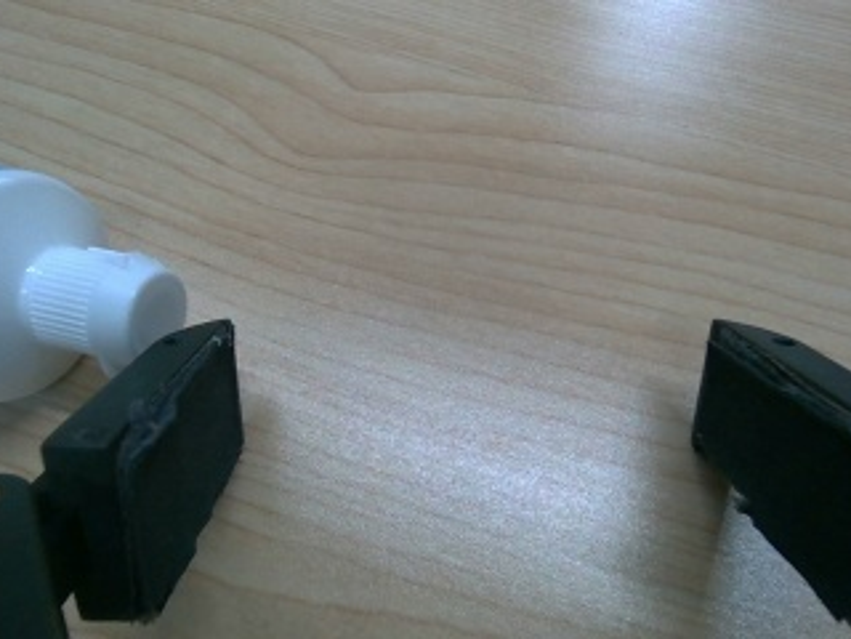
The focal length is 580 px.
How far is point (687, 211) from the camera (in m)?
0.127
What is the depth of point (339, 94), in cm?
14.6
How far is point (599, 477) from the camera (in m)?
0.100
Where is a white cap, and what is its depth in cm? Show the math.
Position in the image: (102, 299)
Edge pixels: (79, 350), (126, 254)
Size in pixels = sqrt((126 - 79)^2 + (350 - 254)^2) = 107 px
Actual size: about 1.6 cm
Depth = focal length * actual size / size in pixels = 580 * 1.6 / 107 = 8.7 cm
